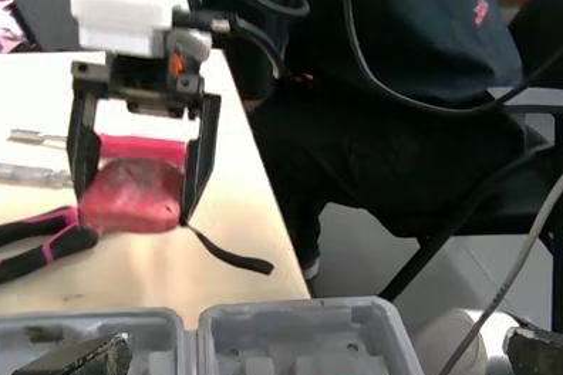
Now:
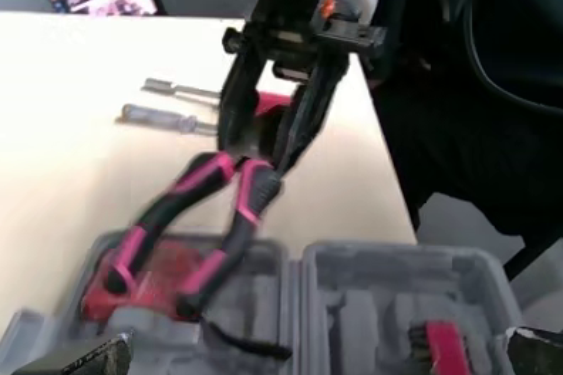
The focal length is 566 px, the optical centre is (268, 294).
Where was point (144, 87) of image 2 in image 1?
[10, 137]
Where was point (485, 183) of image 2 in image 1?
[376, 192]
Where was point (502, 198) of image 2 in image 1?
[393, 204]
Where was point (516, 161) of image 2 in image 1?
[402, 169]
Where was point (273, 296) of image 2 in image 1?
[169, 373]
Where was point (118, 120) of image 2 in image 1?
out of view
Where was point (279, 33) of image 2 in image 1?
moved
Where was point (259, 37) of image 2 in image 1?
moved
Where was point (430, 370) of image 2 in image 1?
out of view
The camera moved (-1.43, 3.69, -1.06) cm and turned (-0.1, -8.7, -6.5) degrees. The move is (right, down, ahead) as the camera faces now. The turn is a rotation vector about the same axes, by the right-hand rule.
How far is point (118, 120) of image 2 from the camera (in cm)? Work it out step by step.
In image 1: out of view, so can't triangulate
Estimated depth ≈ 47.6 cm
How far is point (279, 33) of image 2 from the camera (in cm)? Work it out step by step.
In image 1: it moved, so can't triangulate
Estimated depth ≈ 26.5 cm
